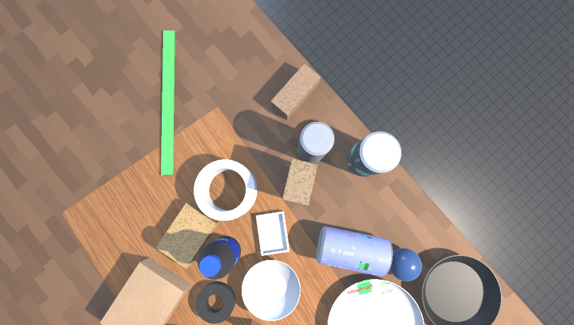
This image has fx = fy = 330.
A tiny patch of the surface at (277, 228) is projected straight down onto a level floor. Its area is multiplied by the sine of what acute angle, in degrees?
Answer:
90
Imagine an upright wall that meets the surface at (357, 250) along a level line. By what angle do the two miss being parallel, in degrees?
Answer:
80
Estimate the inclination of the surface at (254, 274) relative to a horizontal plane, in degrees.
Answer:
45
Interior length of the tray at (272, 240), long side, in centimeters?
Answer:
6.7
